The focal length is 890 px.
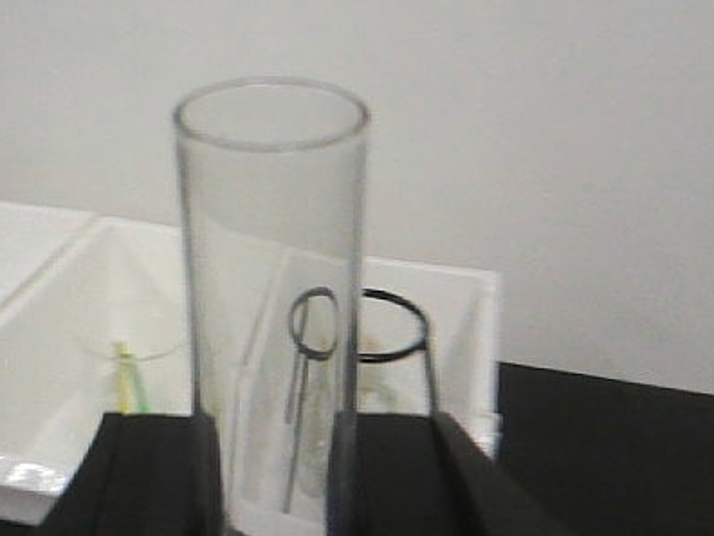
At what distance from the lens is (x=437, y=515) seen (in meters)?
0.094

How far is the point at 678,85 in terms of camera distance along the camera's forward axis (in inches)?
25.02

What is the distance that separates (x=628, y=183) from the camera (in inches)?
26.44

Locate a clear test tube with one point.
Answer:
[273,305]

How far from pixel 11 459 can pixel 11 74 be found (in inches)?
13.86

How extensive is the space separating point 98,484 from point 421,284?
0.564 m

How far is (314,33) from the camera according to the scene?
65.7cm

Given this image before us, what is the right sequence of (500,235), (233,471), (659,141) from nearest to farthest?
(233,471), (659,141), (500,235)

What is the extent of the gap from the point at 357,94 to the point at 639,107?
19.8cm

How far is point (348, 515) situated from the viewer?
0.321ft

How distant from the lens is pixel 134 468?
9.9cm

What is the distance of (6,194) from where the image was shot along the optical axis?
2.503 feet

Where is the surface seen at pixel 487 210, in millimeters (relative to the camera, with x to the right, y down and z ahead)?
(99, -44, 697)

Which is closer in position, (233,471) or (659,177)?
(233,471)

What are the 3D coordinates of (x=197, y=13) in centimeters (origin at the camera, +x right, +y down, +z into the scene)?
(-12.1, -19.2, 66.4)

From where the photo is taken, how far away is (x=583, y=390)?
2.376 ft

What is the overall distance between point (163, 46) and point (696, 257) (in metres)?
0.432

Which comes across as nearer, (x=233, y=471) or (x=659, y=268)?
(x=233, y=471)
